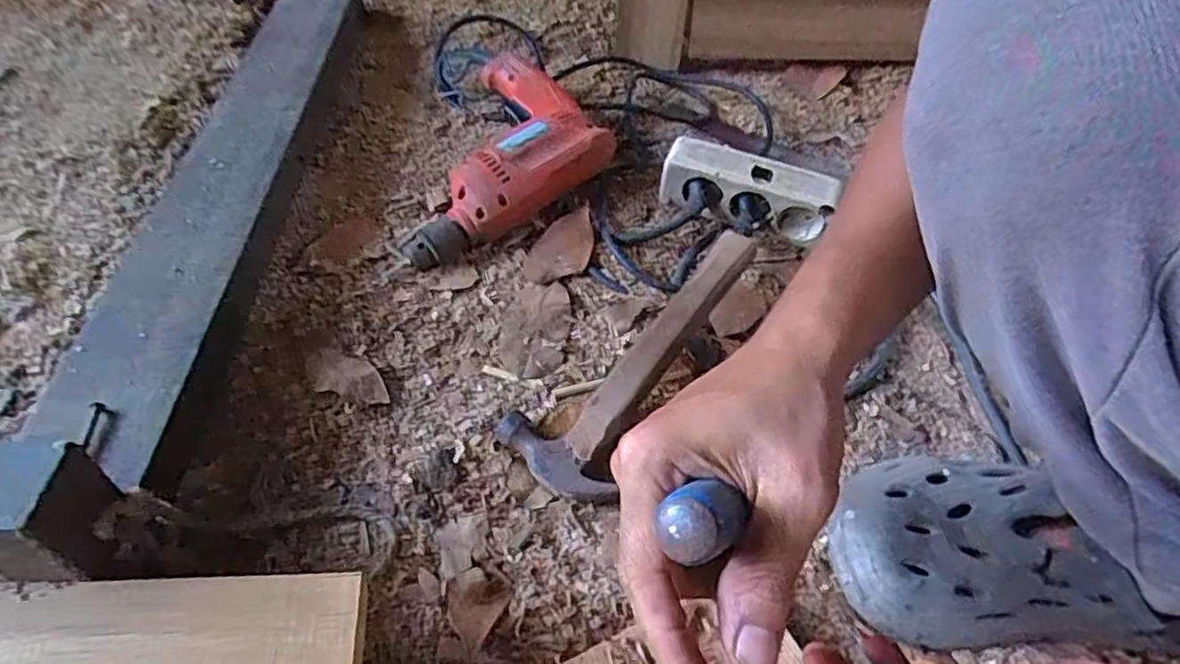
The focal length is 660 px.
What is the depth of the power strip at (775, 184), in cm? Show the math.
Edge pixels: (664, 160), (831, 215)
Physical span across the view: about 15.9 cm
Span in the image = sqrt((831 - 664)^2 + (215 - 160)^2) = 176 px
Depth = focal length * physical span / span in the image = 660 * 15.9 / 176 = 59.6 cm
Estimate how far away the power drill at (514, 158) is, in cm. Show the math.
Edge pixels: (519, 55), (421, 269)
Physical span across the view: about 21.6 cm
Span in the image = sqrt((519 - 421)^2 + (269 - 55)^2) = 235 px
Depth = focal length * physical span / span in the image = 660 * 21.6 / 235 = 60.7 cm
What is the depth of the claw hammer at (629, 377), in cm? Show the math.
Edge pixels: (507, 446), (754, 240)
Physical span across the view: about 24.1 cm
Span in the image = sqrt((754 - 507)^2 + (446 - 240)^2) = 322 px
Depth = focal length * physical span / span in the image = 660 * 24.1 / 322 = 49.4 cm
